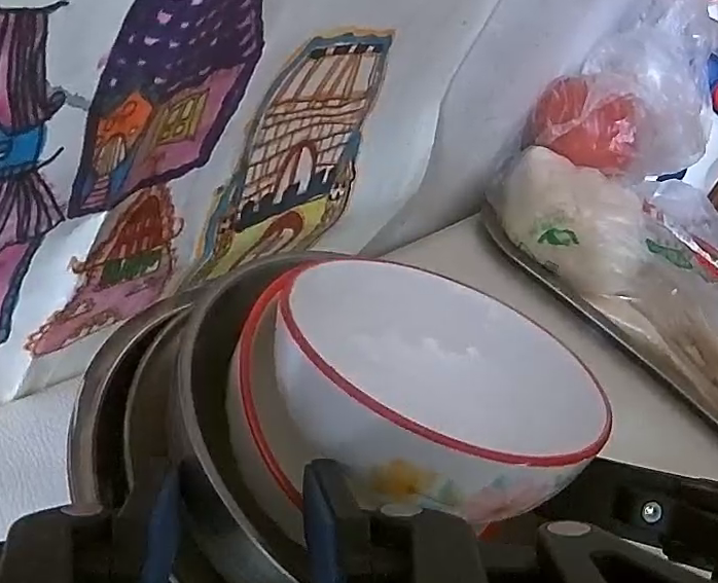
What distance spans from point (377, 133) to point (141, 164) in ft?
0.417

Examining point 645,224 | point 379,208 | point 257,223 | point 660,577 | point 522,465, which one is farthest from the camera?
point 645,224

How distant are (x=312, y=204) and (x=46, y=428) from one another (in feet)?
0.403

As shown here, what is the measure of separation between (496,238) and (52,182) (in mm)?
330

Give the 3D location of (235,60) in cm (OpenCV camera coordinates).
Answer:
(-3.0, -5.9, 18.8)

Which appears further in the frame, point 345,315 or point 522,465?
point 345,315

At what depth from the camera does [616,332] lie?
431 mm

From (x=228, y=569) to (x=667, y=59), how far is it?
437 millimetres

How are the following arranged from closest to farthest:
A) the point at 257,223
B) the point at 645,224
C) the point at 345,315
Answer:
the point at 345,315 < the point at 257,223 < the point at 645,224

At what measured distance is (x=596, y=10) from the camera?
1.454 ft

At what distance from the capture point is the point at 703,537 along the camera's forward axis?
0.538ft

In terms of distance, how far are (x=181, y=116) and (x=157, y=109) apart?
1.2 centimetres

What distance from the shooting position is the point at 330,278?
189mm

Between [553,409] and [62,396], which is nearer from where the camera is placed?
[553,409]

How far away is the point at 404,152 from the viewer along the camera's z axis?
317 millimetres

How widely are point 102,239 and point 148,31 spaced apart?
60 millimetres

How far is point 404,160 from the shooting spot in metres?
0.321

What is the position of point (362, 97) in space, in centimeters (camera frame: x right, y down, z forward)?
(0.2, -6.8, 26.5)

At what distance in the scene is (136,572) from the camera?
0.095 m

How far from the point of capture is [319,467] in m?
0.139

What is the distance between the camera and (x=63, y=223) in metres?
0.171

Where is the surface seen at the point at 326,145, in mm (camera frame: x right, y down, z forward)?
(-11, -50, 263)

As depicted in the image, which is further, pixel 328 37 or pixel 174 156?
pixel 328 37
